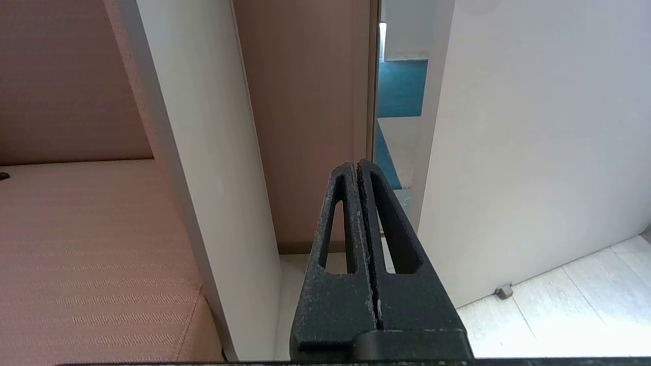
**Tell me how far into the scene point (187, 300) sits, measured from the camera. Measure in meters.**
0.447 m.

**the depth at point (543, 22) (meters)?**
0.495 m.

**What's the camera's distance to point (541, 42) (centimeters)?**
51.3 cm.

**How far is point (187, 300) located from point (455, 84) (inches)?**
19.9 in.

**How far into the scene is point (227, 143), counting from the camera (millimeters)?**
544 mm.

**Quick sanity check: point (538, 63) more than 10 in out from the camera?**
Yes.

